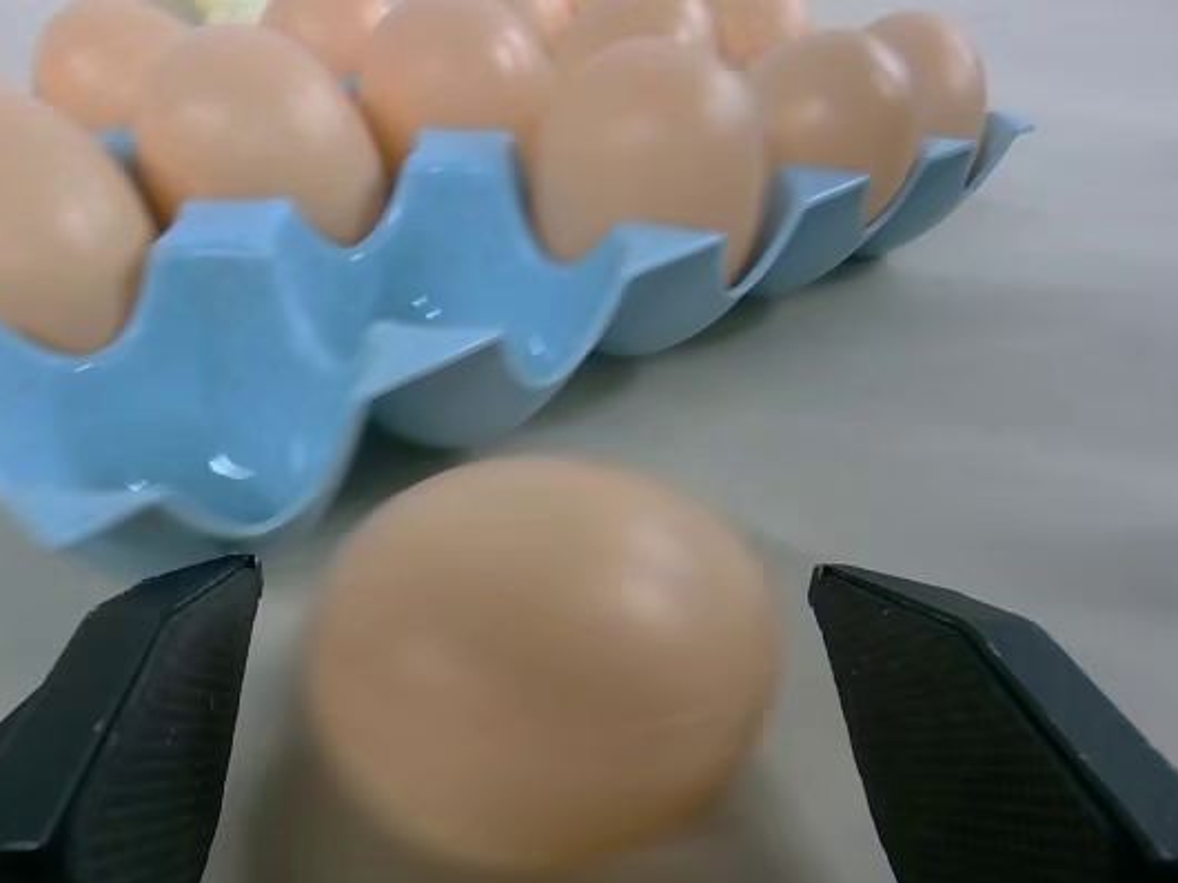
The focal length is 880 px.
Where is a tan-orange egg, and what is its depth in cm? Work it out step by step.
Position in the image: (245, 120)
Edges: (142, 112), (375, 145)
Apparent size = sqrt((375 - 142)^2 + (145 - 112)^2) = 235 px
True size ≈ 3.8 cm
Distance from the camera = focal length * true size / apparent size = 880 * 3.8 / 235 = 14.2 cm
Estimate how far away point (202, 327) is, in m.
0.12
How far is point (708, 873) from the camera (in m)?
0.09
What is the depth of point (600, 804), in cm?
8.3
